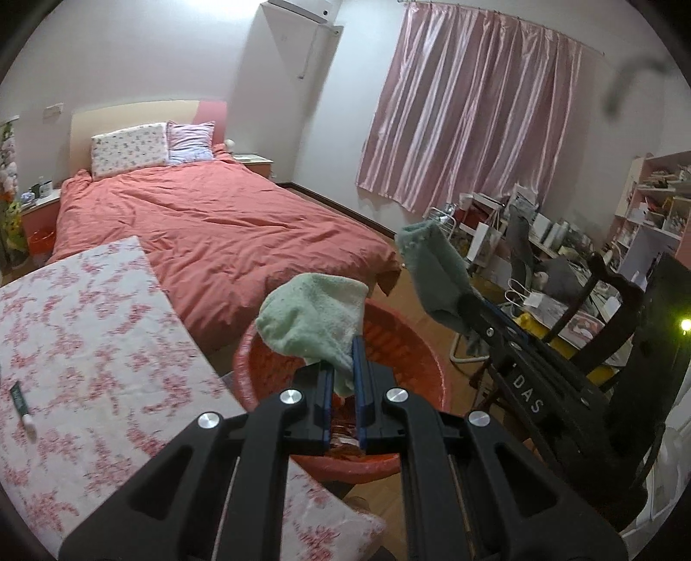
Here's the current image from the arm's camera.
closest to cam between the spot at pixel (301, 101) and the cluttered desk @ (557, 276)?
The cluttered desk @ (557, 276).
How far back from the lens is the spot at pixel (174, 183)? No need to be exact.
136 centimeters.
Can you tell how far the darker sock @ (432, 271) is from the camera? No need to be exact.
17 centimeters.
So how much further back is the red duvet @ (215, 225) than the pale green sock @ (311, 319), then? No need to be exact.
92 centimeters.
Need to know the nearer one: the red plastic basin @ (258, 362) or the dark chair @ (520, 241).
The red plastic basin.
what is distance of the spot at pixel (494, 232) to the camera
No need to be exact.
160 centimeters.
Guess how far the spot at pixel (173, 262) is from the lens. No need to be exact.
73 centimeters.
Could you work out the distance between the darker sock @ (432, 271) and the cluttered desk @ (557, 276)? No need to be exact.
134 centimeters.
